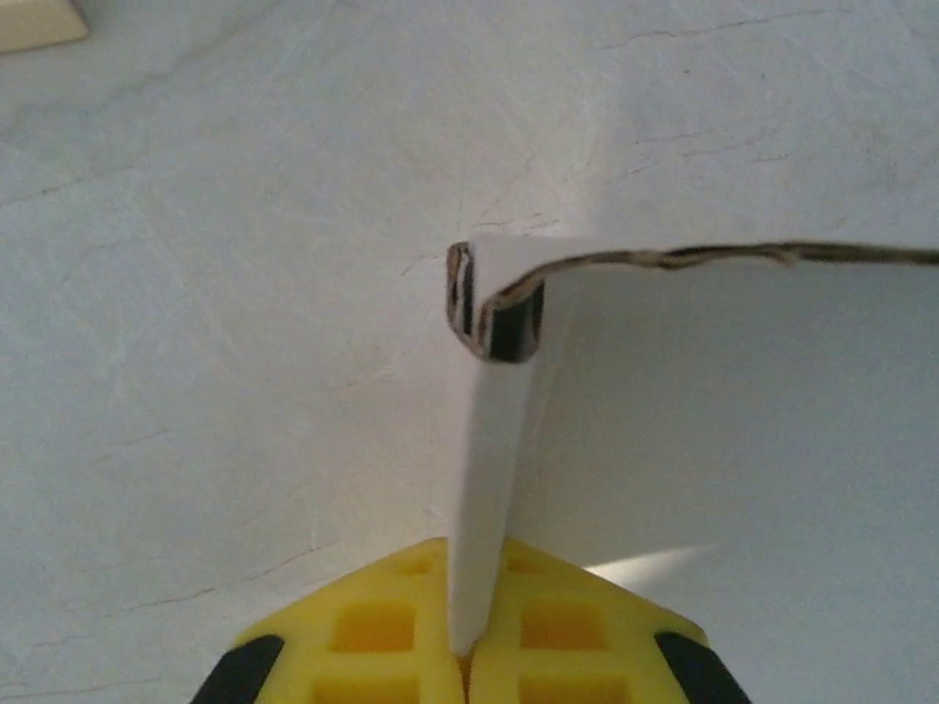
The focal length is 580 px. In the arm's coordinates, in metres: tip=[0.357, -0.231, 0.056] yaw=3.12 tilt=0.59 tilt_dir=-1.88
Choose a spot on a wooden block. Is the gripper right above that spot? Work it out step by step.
Wooden block: at (56, 28)
Going straight down, the gripper lands at: (434, 528)
Offset right in the picture ≈ -0.080 m
Offset up in the picture ≈ 0.104 m
Picture right, in the arm's axes = (cos(yaw), sin(yaw)) = (cos(3.12), sin(3.12)) = (-1.000, 0.022)
Picture up, in the arm's axes = (-sin(yaw), cos(yaw)) = (-0.022, -1.000)
Move = offset right * picture right + offset up * picture up = -0.080 * (-1.000, 0.022) + 0.104 * (-0.022, -1.000) = (0.078, -0.106) m
Goal = tip + move = (0.357, -0.231) + (0.078, -0.106) = (0.435, -0.337) m
Length of the move = sqrt(0.078^2 + (-0.106)^2) = 0.132 m
Lined up (within 0.02 m)? 0.132 >= 0.02, so no
